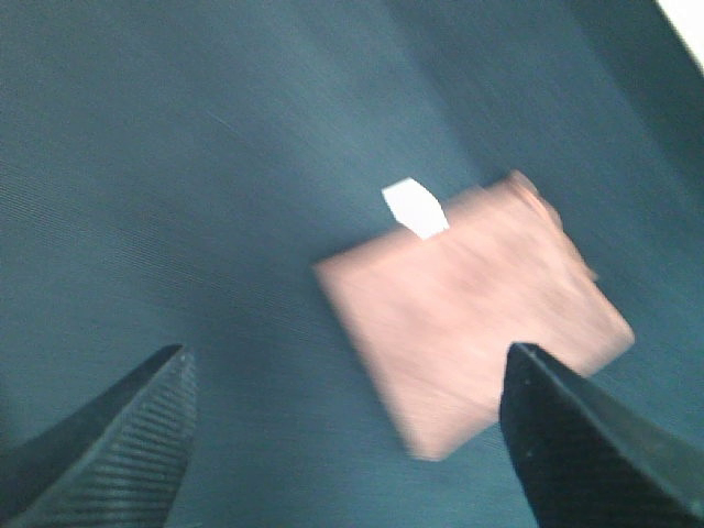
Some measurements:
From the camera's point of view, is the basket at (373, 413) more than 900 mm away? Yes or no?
Can't see any basket
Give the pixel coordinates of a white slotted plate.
No white slotted plate visible
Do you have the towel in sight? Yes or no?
Yes
